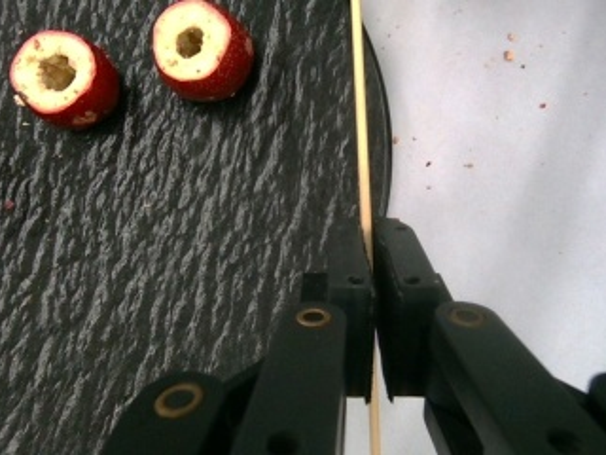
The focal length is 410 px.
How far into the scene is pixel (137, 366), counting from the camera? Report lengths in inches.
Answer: Its depth is about 5.2 in.
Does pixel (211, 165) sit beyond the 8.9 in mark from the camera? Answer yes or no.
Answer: no
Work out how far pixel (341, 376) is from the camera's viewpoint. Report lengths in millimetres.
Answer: It's roughly 58 mm from the lens.
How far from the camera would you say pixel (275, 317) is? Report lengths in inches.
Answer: The camera is 5.1 in from pixel (275, 317).
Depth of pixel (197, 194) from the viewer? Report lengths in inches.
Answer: The camera is 5.6 in from pixel (197, 194).
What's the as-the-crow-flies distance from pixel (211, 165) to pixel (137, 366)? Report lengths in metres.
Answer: Best guess: 0.069 m.
